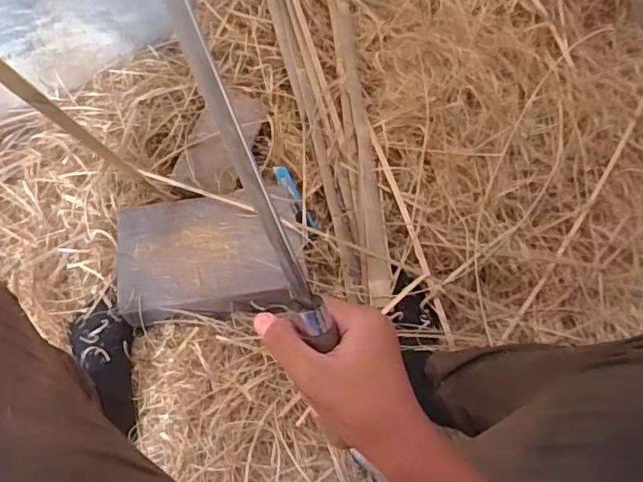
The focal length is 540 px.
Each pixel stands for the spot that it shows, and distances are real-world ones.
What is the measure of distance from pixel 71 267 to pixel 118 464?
0.469 m

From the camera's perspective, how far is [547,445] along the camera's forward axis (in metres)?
0.439

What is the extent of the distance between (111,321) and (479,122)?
25.29 inches

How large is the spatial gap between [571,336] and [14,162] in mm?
935

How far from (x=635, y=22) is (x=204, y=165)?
74.2 cm

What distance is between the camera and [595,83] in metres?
0.942

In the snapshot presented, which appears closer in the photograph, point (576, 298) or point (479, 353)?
point (479, 353)

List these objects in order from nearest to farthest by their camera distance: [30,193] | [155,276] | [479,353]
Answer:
1. [479,353]
2. [155,276]
3. [30,193]

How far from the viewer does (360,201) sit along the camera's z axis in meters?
0.866

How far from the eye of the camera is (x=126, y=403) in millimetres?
739

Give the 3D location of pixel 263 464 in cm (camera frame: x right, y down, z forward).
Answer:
(-8.8, 31.5, 74.4)

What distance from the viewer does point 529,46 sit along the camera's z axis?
3.018 feet

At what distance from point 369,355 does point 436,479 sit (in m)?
0.083

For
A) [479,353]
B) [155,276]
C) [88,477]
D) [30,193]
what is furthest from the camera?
[30,193]

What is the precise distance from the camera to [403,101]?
0.909 meters

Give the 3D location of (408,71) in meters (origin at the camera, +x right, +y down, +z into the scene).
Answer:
(0.132, -0.276, 0.913)

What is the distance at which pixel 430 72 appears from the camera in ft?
3.001

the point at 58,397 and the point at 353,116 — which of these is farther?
the point at 353,116

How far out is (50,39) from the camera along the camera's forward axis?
813 mm

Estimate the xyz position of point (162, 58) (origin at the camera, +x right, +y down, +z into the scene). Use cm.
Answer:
(-29.1, -32.6, 92.7)

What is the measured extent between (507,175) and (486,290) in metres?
0.183

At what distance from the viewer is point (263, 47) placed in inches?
39.56

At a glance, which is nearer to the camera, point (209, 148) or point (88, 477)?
point (88, 477)
